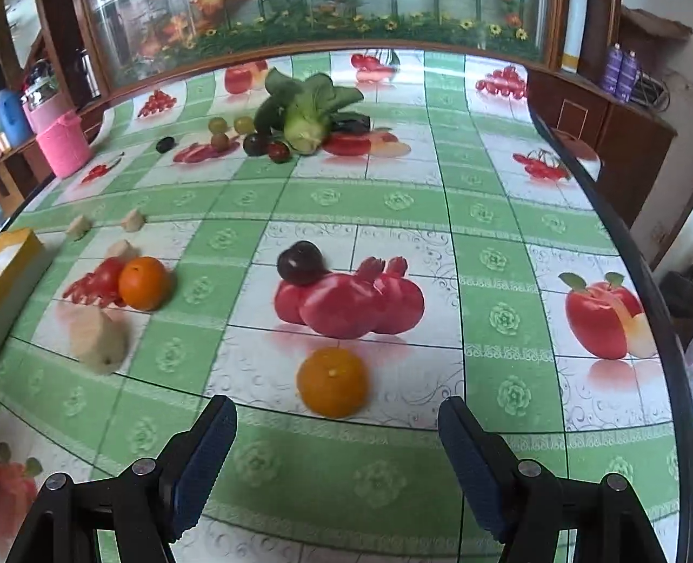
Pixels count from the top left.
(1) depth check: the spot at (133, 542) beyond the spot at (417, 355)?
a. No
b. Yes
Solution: a
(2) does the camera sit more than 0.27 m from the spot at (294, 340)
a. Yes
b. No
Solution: b
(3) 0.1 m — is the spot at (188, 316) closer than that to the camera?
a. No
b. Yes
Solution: a
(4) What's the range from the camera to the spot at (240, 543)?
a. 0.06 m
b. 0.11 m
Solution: b
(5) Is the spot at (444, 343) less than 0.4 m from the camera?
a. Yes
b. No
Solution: a
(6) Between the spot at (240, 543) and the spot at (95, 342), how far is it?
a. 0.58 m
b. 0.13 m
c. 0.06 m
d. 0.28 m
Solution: b
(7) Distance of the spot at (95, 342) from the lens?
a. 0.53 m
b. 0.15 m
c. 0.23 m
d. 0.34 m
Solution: b
